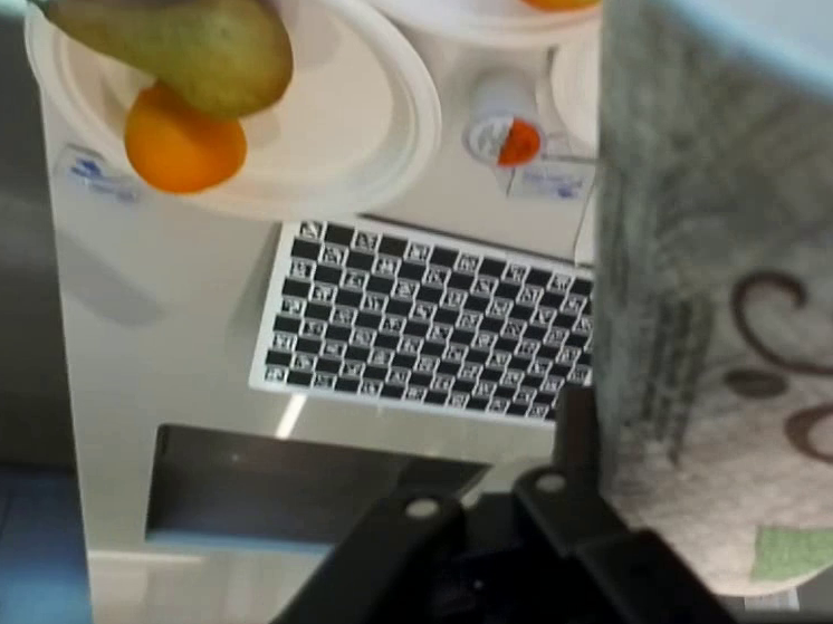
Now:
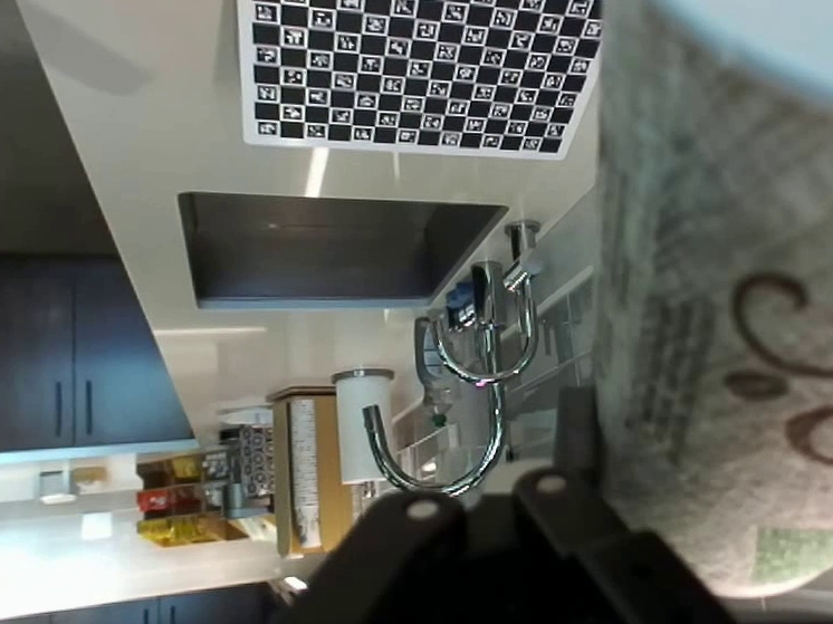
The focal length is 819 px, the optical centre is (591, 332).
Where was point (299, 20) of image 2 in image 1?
[332, 279]
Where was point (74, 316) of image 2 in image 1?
[1, 529]
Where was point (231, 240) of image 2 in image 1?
[198, 473]
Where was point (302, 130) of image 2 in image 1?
[309, 379]
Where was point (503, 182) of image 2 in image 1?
[493, 443]
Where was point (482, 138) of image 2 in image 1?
[489, 403]
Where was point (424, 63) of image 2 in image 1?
[446, 327]
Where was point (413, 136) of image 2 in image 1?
[421, 395]
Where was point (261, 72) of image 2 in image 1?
[282, 322]
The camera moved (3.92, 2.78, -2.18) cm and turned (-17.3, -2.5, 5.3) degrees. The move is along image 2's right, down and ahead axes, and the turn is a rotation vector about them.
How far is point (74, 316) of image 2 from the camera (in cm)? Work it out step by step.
Match in image 1: (1, 529)
Lens distortion: small
With the camera's turn undone = (1, 529) rotated by (17.3, 2.5, -5.3) degrees = (81, 325)
Disparity in y = 325 - 316 = 9 px, too small to triangulate
Depth by eye ~ 314.2 cm
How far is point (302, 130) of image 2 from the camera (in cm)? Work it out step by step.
Match in image 1: (309, 379)
Lens distortion: small
With the camera's turn undone = (309, 379) rotated by (17.3, 2.5, -5.3) degrees = (336, 154)
Disparity in x = 336 - 302 = 34 px
Pixels from centre = 336 - 591 = -255 px
Depth = (focal length * move right - pixels from centre * move ahead) / disparity = (819 * 3.92 - (-255) * (-2.18)) / 34 = (3210.48 - 555.9) / 34 = 2654.58 / 34 = 78.1 cm
